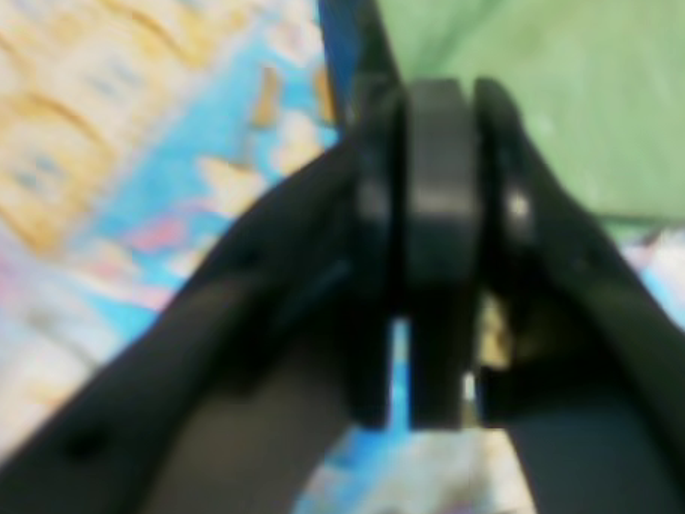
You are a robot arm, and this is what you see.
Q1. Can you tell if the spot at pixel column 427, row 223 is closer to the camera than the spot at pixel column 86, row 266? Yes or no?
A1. yes

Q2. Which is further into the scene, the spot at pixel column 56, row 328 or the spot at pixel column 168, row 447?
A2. the spot at pixel column 56, row 328

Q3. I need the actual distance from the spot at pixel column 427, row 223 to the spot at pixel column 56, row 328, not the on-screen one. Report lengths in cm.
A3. 13.5 cm

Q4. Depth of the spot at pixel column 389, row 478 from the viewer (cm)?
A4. 19.4 cm

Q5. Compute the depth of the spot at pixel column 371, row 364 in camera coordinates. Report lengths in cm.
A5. 10.2 cm

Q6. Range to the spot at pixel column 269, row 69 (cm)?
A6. 19.1 cm

